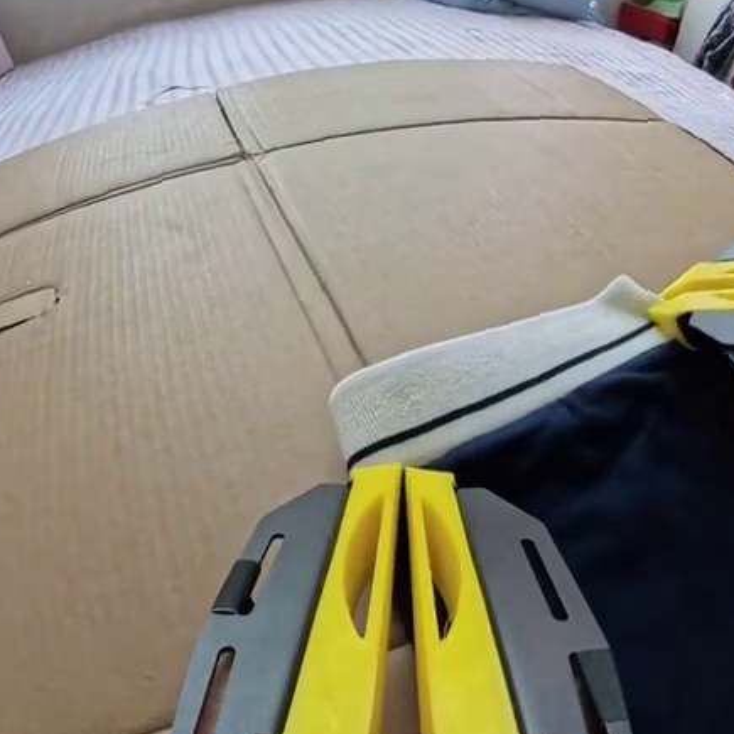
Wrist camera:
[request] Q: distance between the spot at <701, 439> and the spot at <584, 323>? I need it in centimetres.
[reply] Roughly 9.7 centimetres.
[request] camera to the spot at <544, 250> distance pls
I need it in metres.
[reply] Somewhere near 0.400 metres.
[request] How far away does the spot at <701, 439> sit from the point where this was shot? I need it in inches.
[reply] That's 9.1 inches.
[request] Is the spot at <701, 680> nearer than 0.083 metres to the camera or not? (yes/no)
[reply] No
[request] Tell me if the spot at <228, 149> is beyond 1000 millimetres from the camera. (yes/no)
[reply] No
